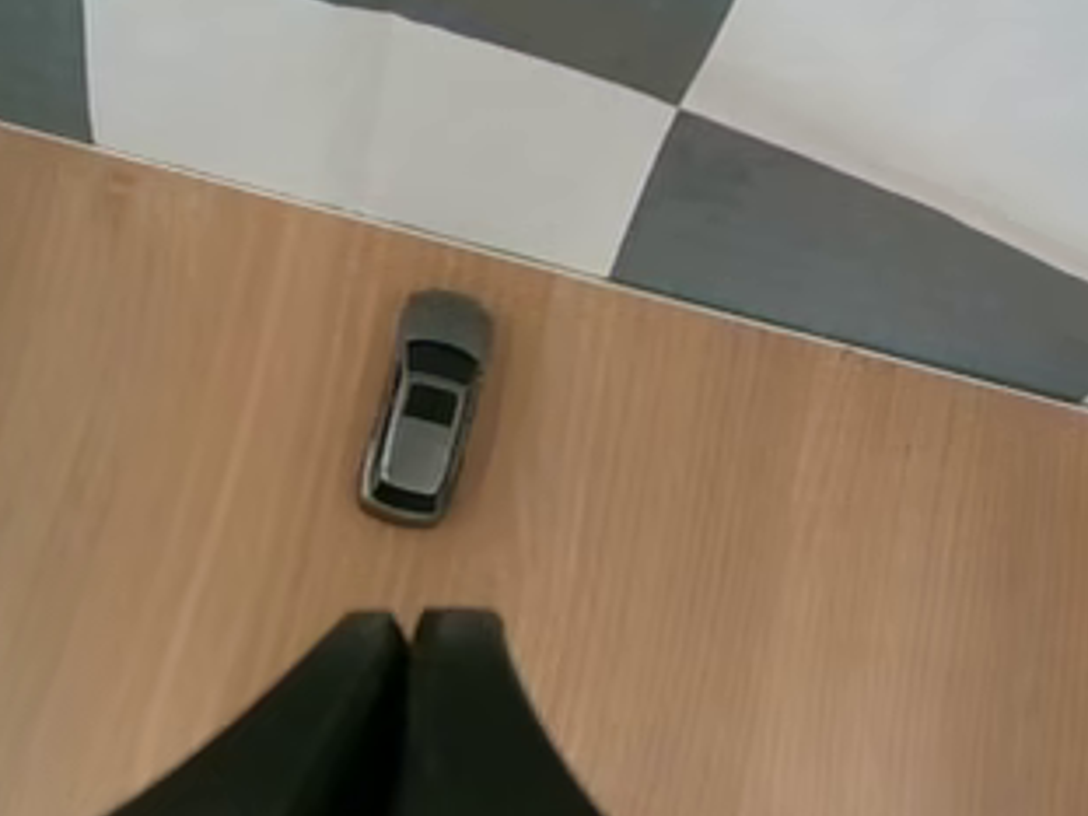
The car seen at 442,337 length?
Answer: 0.066 meters
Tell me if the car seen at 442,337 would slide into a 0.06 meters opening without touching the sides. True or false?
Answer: True
